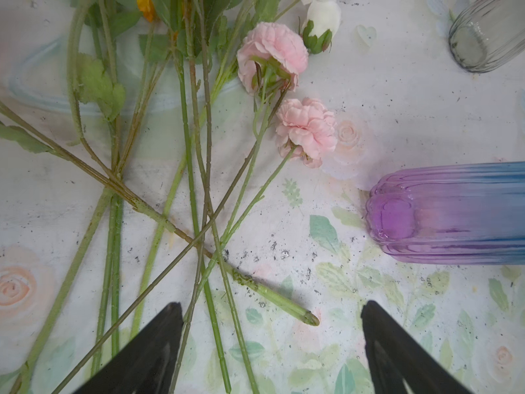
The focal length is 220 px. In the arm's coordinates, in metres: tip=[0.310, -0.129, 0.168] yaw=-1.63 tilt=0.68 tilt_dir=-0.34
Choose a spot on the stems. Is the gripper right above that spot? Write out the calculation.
Stems: at (193, 190)
Spot straight below the gripper: (239, 266)
Error right in the picture ~ -0.053 m
Error up in the picture ~ 0.075 m
Picture right, in the arm's axes = (cos(yaw), sin(yaw)) = (cos(-1.63), sin(-1.63)) = (-0.059, -0.998)
Picture up, in the arm's axes = (-sin(yaw), cos(yaw)) = (0.998, -0.059)
Move = error right * picture right + error up * picture up = -0.053 * (-0.059, -0.998) + 0.075 * (0.998, -0.059) = (0.078, 0.048) m
Goal = tip + move = (0.310, -0.129) + (0.078, 0.048) = (0.388, -0.081) m
Length of the move = sqrt(0.078**2 + 0.048**2) = 0.092 m
Lined up (within 0.02 m)? 0.092 >= 0.02, so no
